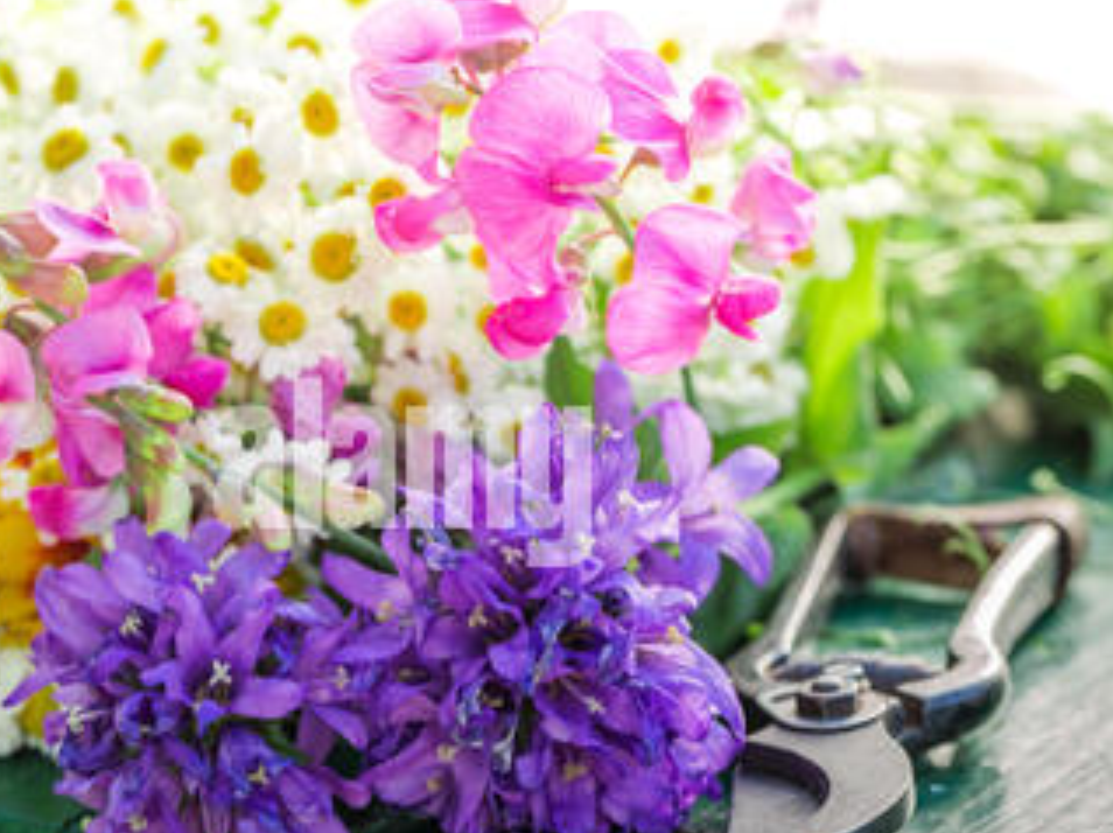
<question>Guess the length of the green leaf at [841, 351].</question>
<answer>Around 73 mm</answer>
<question>Which is at less depth: the pruning shears at [880, 698] or the green leaf at [841, 351]?</question>
<answer>The pruning shears</answer>
